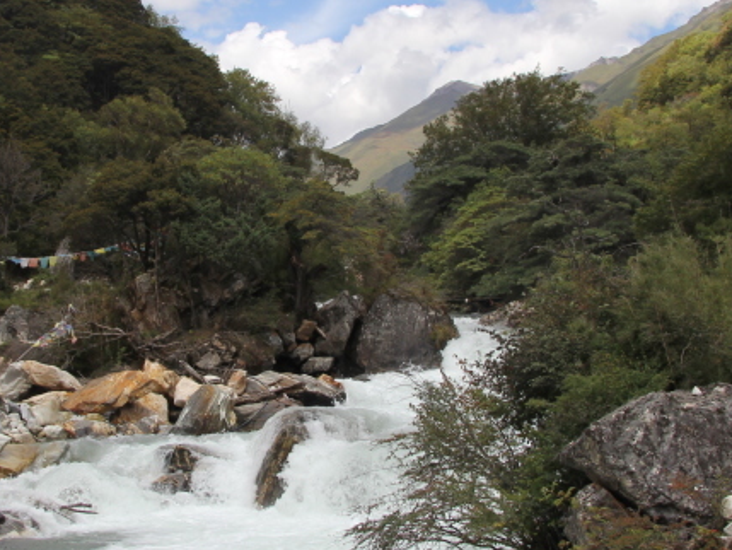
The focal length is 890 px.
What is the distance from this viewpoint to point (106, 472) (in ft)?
40.7

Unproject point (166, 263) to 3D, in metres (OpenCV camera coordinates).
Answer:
(-5.15, -0.29, 22.40)

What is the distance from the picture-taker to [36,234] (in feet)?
108

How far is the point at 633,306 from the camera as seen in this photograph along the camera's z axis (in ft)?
28.0

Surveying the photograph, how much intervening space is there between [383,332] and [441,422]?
14639 millimetres

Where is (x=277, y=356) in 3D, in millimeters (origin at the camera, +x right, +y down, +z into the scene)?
(-2261, 1994, 22066)

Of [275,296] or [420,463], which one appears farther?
[275,296]

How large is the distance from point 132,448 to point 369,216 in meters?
23.8

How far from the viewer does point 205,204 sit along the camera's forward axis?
877 inches

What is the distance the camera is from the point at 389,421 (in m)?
14.7

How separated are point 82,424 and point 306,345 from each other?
8.69 m

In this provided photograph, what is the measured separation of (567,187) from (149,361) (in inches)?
500

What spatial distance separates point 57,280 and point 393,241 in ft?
39.3

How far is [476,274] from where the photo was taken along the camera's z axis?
28.1 m

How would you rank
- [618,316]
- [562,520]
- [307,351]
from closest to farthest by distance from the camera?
[562,520], [618,316], [307,351]

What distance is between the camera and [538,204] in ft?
80.4

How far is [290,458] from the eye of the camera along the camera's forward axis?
1245 cm

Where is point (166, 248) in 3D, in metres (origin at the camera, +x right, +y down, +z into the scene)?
(-5.12, -0.68, 22.25)

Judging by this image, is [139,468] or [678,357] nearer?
[678,357]

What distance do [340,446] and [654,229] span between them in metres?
9.16

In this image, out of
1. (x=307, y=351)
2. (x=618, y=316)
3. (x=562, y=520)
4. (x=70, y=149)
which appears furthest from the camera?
(x=70, y=149)

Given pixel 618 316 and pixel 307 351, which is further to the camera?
pixel 307 351

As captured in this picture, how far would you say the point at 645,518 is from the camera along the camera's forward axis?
253 inches
